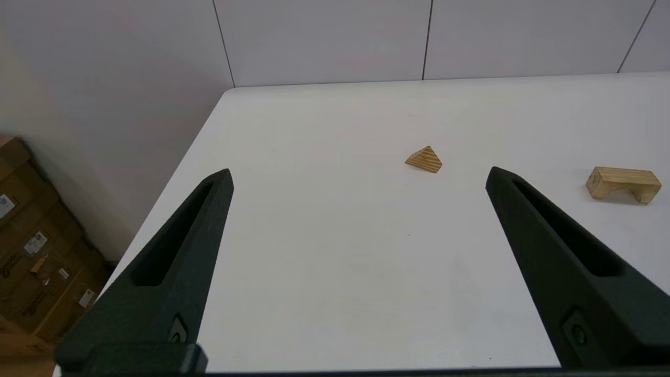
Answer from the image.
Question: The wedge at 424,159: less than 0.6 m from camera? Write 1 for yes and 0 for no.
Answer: 1

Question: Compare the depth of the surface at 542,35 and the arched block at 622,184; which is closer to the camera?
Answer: The arched block at 622,184 is the nearer one.

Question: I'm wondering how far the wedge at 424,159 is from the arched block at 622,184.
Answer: Around 0.230 m, point to point.

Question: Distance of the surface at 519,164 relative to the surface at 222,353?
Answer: Roughly 0.443 m in a straight line.

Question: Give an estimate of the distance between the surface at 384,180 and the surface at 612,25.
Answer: Just about 0.584 m.

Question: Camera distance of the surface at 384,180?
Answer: Approximately 0.461 m.

